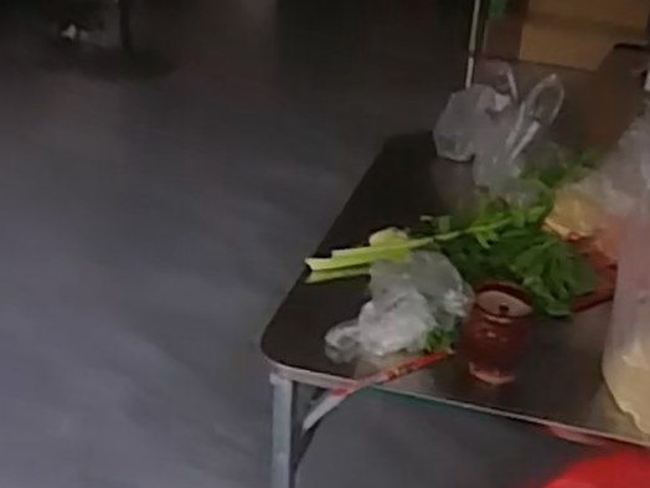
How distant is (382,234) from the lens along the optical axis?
1.381 metres

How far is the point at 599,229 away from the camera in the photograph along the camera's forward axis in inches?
52.97

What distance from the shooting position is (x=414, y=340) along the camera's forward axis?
3.802ft

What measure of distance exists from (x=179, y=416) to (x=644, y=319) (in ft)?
3.913

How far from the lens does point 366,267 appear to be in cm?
131.7

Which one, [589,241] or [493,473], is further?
[493,473]

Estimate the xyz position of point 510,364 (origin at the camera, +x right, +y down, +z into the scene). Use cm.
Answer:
(24.5, 15.9, 112.5)

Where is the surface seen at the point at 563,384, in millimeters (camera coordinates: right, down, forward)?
(349, 205, 1241)

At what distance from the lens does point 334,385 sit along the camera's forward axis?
114.5cm

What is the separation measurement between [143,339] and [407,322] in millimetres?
1126

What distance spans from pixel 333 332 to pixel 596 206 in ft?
1.620

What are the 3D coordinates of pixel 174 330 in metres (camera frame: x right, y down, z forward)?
(-0.354, 0.203, 2.088)

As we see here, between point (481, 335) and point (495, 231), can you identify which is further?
point (495, 231)

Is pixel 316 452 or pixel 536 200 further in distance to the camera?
pixel 316 452

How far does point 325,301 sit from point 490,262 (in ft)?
0.849

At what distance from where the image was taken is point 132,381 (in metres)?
2.040

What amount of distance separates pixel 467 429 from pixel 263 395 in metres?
0.504

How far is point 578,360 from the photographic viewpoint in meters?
1.252

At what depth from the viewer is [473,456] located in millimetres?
1556

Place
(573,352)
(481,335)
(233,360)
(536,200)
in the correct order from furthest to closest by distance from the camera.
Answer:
(233,360) → (536,200) → (573,352) → (481,335)

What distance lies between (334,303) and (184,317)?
892 mm

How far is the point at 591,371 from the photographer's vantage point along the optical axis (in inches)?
48.94

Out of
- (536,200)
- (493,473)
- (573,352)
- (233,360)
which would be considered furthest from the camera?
(233,360)
